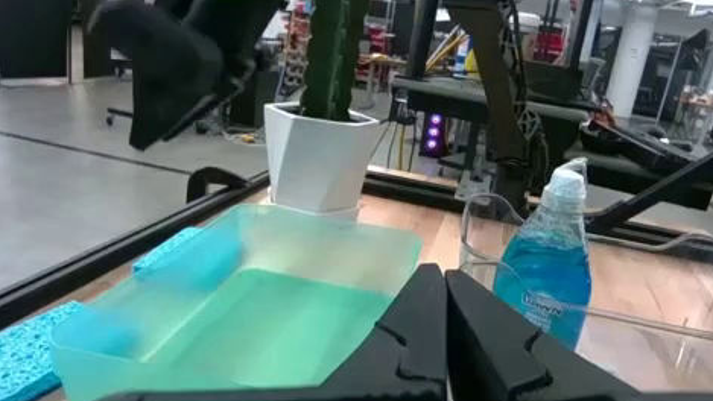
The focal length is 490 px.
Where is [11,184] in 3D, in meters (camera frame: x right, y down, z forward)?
(-1.807, -0.084, 2.759)

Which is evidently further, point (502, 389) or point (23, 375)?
point (23, 375)

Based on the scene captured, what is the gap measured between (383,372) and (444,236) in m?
0.62

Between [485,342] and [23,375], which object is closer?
[485,342]

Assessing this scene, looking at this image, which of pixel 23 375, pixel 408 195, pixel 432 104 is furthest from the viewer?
pixel 432 104

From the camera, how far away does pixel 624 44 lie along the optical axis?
385.0 centimetres

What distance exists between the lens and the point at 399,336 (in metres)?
0.07

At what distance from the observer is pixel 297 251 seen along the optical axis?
0.52 metres

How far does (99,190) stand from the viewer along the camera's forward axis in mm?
2784

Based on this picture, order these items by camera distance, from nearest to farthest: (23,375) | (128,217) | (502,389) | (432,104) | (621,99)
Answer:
(502,389) < (23,375) < (432,104) < (128,217) < (621,99)

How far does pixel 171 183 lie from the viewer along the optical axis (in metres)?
2.96

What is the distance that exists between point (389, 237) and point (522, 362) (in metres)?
0.43

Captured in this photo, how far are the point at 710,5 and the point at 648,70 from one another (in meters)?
0.66

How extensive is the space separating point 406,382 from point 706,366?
1.290ft

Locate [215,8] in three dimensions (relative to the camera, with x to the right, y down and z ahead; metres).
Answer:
(-0.089, -0.122, 0.321)

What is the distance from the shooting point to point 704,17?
3.75 meters

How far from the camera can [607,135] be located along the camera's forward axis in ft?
3.19

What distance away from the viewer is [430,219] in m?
0.72

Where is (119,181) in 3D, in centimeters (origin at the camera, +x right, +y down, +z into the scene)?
(-133.1, -10.7, 291.4)

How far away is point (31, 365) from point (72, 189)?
9.060 feet

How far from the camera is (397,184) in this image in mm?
828

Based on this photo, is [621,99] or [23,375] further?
[621,99]

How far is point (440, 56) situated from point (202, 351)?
1.06 m
